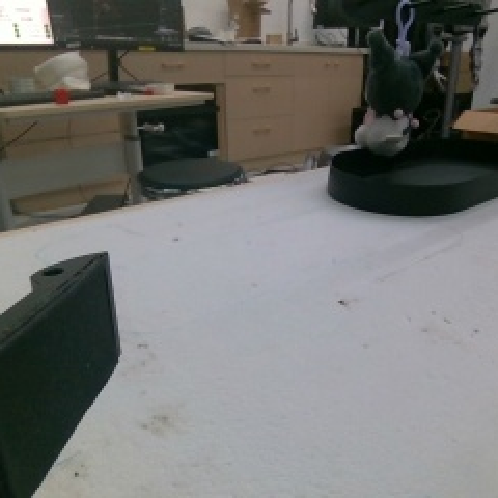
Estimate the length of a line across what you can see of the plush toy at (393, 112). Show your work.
True size ≈ 11.1 cm
Edges: (386, 155), (403, 55)
Apparent size = √((403 − 386)² + (155 − 55)²) = 101 px
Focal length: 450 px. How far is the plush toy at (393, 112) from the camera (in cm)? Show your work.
Depth = focal length × true size ÷ apparent size = 450 × 11.1 ÷ 101 = 49.5 cm
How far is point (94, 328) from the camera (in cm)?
8.1
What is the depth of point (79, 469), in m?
0.159
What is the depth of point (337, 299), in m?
0.272
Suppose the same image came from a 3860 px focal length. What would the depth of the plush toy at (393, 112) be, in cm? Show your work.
Depth = focal length × true size ÷ apparent size = 3860 × 11.1 ÷ 101 = 424.2 cm
